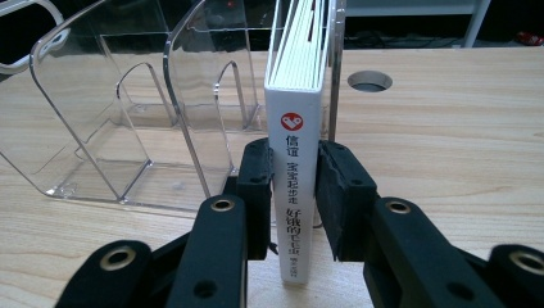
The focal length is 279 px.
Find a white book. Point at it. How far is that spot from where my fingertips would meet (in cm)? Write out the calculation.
Where the fingertips would meet: pixel (293, 175), depth ~ 11.2 cm
White book: pixel (296, 159), depth ~ 9.6 cm
Ahead = object depth - fingertip depth = 9.6 - 11.2 = -1.6 cm
Right of the fingertips ~ 0.0 cm
Down from the fingertips ~ -0.7 cm
Distance = sqrt(ahead**2 + right**2 + down**2) = sqrt((-1.6)**2 + 0.0**2 + (-0.7)**2) = 1.7 cm
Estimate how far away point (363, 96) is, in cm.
30.2
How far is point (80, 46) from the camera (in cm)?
17.4
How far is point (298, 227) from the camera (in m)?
0.12
